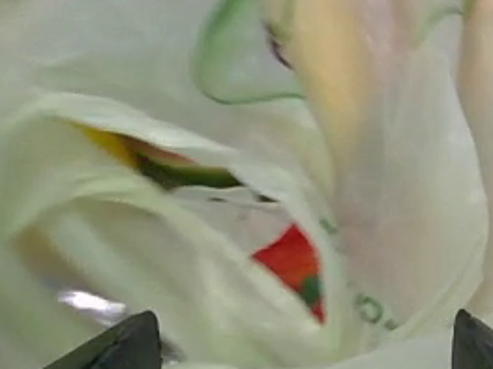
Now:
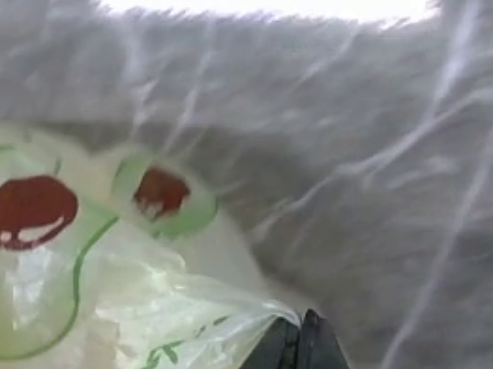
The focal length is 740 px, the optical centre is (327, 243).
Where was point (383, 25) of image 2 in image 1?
out of view
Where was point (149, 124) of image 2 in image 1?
out of view
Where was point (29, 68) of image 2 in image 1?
out of view
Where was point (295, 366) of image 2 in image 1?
on the gripper
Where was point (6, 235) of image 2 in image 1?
out of view
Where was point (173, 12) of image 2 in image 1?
out of view
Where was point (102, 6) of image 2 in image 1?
out of view
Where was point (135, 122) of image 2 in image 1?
out of view
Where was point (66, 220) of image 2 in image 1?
out of view
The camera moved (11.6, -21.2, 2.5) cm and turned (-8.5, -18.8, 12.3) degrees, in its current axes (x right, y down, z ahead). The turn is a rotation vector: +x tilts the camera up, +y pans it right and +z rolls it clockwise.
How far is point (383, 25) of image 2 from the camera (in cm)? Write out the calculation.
Same point in image 1: out of view, so can't triangulate
Depth ≈ 22.1 cm
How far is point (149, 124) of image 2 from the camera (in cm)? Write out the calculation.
Same point in image 1: out of view, so can't triangulate
Depth ≈ 25.4 cm
